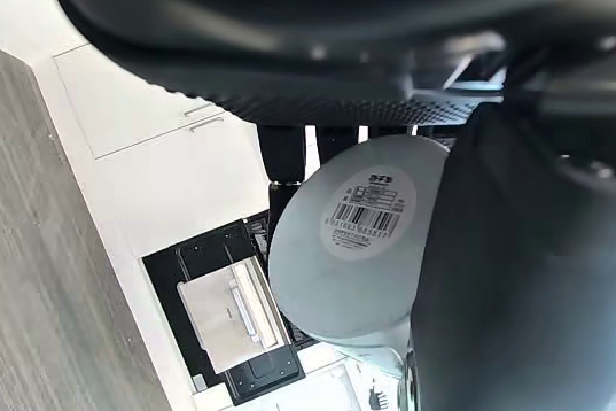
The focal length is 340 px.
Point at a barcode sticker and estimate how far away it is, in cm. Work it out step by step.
Location: (368, 215)
Edge pixels: (339, 257), (398, 169)
Apparent size = sqrt((398 - 339)**2 + (257 - 169)**2) = 106 px
Actual size ~ 3.0 cm
Depth = focal length * actual size / apparent size = 340 * 3.0 / 106 = 9.6 cm
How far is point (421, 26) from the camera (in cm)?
4.2
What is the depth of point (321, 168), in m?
0.117
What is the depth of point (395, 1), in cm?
4.0
